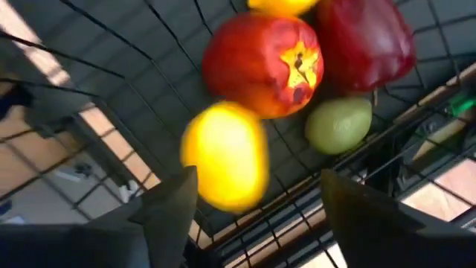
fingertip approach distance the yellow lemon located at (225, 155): 35 millimeters
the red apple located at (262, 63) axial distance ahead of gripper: 46 millimeters
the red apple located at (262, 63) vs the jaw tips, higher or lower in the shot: Higher
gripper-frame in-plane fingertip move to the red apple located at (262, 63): 2 millimeters to the right / 46 millimeters up
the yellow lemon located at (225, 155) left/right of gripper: Left
